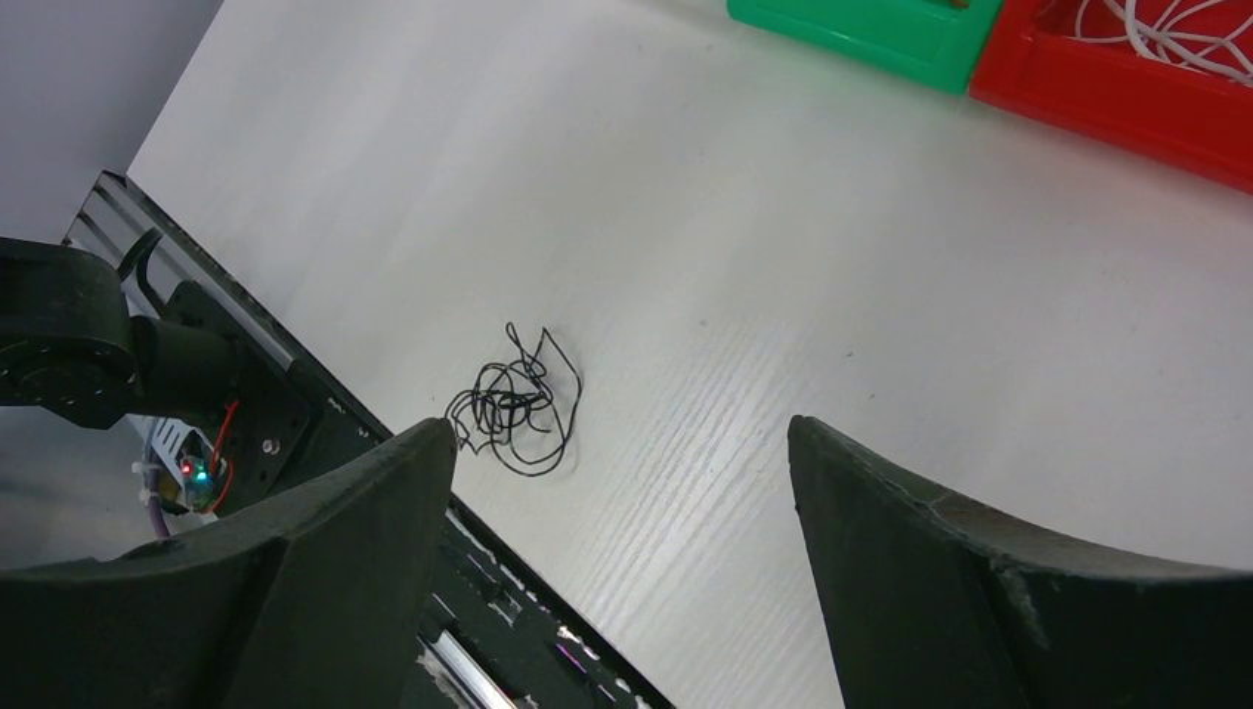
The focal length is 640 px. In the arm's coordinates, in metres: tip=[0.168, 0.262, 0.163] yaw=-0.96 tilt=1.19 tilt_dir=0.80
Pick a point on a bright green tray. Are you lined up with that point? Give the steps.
Bright green tray: pixel (919, 37)
Going straight down, the gripper lands at: (766, 473)
Gap right in the picture ≈ 0.082 m
Gap up in the picture ≈ 0.170 m
Picture right, in the arm's axes = (cos(yaw), sin(yaw)) = (cos(-0.96), sin(-0.96)) = (0.574, -0.819)
Picture up, in the arm's axes = (-sin(yaw), cos(yaw)) = (0.819, 0.574)
Move = gap right × picture right + gap up × picture up = 0.082 × (0.574, -0.819) + 0.170 × (0.819, 0.574) = (0.186, 0.030) m
New position = tip + move = (0.168, 0.262) + (0.186, 0.030) = (0.354, 0.292) m
Distance to move = √(0.186² + 0.030²) = 0.188 m
Lined up (within 0.02 m)? 0.188 ≥ 0.02, so no
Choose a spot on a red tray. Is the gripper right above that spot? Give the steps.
Red tray: pixel (1168, 111)
Going straight down, the gripper lands at: (766, 473)
Gap right in the picture ≈ 0.155 m
Gap up in the picture ≈ 0.116 m
Picture right, in the arm's axes = (cos(yaw), sin(yaw)) = (cos(-0.96), sin(-0.96)) = (0.574, -0.819)
Picture up, in the arm's axes = (-sin(yaw), cos(yaw)) = (0.819, 0.574)
Move = gap right × picture right + gap up × picture up = 0.155 × (0.574, -0.819) + 0.116 × (0.819, 0.574) = (0.184, -0.060) m
New position = tip + move = (0.168, 0.262) + (0.184, -0.060) = (0.352, 0.202) m
Distance to move = √(0.184² + (-0.060)²) = 0.194 m
Lined up (within 0.02 m)? 0.194 ≥ 0.02, so no
